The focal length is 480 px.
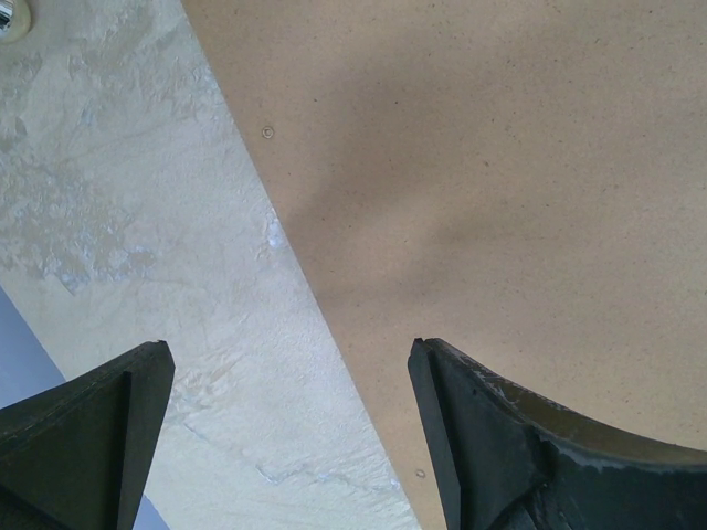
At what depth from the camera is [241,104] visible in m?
0.193

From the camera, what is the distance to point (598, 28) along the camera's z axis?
154 millimetres

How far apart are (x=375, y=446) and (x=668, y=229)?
158 mm

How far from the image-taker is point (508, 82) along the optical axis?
16.6cm

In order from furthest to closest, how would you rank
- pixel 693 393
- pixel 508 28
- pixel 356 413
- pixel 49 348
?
pixel 49 348, pixel 356 413, pixel 693 393, pixel 508 28

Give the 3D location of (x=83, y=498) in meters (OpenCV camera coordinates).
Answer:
(-0.054, 0.046, 0.089)

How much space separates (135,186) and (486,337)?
0.175m

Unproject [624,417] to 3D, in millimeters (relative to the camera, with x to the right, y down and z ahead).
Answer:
(109, 62, 198)

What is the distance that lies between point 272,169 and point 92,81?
0.095 metres

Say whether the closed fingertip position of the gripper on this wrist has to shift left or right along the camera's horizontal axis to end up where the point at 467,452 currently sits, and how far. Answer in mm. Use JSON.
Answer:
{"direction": "right", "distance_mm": 44}

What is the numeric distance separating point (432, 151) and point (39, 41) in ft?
0.612

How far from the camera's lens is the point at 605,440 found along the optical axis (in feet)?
0.242

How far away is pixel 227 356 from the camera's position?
0.802ft

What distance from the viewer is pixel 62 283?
0.259 metres

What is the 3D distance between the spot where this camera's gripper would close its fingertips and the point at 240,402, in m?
0.125

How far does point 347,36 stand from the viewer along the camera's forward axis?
0.174 meters

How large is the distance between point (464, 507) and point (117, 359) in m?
0.093

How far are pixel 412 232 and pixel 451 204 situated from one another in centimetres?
1.9

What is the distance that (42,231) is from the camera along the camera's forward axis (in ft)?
0.817

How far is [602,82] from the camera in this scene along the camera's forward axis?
0.159 meters

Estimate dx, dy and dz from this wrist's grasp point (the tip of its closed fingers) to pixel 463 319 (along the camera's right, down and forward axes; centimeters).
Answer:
(6.4, -0.4, 5.5)

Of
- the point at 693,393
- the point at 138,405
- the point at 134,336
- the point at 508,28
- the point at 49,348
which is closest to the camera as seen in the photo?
the point at 138,405

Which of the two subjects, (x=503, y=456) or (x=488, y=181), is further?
(x=488, y=181)

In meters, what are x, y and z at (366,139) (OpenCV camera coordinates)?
(0.005, -0.049, 0.186)

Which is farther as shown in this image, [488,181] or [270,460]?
[270,460]

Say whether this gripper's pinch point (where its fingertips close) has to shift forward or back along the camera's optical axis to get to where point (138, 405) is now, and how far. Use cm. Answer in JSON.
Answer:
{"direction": "back", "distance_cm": 3.1}

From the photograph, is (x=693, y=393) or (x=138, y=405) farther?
(x=693, y=393)
